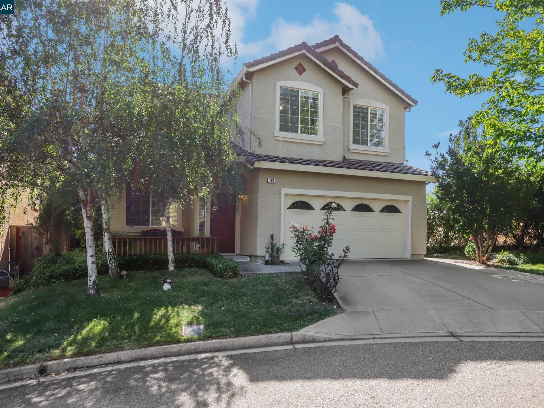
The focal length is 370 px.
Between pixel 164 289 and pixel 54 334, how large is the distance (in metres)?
2.28

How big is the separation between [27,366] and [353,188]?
973cm

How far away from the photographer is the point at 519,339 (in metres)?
5.85

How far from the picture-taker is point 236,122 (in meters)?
8.58

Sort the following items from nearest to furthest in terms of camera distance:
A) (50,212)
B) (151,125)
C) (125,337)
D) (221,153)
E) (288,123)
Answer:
(125,337)
(151,125)
(221,153)
(50,212)
(288,123)

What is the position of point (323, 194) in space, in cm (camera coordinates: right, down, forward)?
(163, -29, 1172)

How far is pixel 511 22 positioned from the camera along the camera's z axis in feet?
43.7

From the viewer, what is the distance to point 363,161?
13107mm

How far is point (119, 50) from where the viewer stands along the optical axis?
6876mm

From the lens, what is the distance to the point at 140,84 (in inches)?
270

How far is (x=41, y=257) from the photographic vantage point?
1006 cm

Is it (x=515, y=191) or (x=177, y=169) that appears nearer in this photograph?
(x=177, y=169)

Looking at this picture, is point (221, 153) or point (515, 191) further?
point (515, 191)

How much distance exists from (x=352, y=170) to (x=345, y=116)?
2.59 meters

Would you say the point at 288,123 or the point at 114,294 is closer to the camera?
the point at 114,294

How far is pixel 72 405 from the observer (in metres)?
3.89

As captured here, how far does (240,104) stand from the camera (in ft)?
42.6

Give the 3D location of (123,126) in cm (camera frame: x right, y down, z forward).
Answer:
(-266, -139, 659)

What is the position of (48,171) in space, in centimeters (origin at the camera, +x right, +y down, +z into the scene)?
(-395, -58, 647)

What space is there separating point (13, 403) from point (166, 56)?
21.0 ft

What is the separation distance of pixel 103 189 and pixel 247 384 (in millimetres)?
3845

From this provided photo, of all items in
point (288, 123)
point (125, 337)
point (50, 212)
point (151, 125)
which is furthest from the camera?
point (288, 123)

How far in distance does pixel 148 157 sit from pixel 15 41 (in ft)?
9.69
